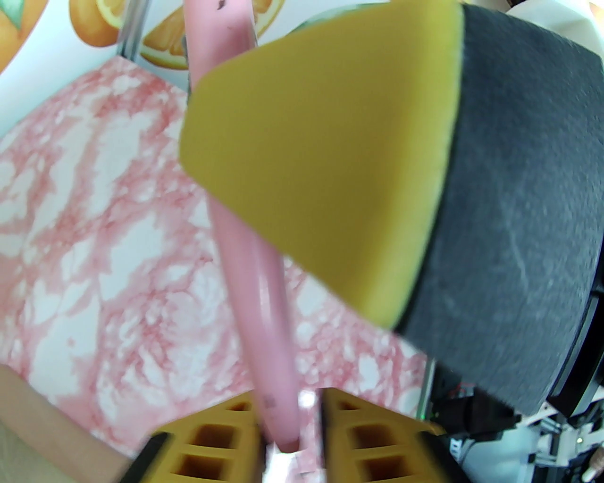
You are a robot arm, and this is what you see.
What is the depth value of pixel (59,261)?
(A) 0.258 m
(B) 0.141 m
A
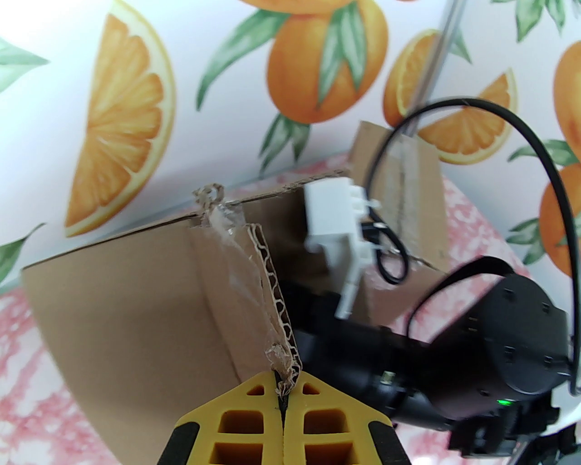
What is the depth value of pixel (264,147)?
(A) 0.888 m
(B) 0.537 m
B
